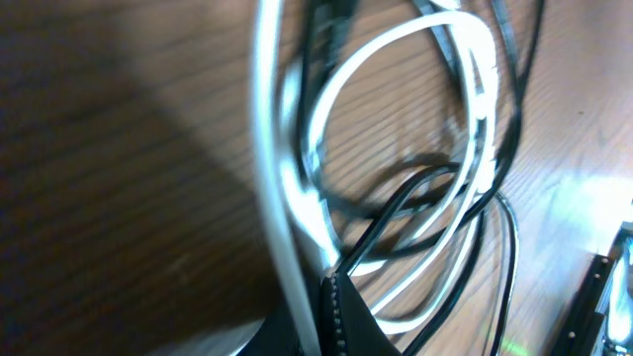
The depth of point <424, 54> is 12.2 cm.
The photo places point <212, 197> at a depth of 7.6 cm.
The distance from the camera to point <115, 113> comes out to 6.1 cm.
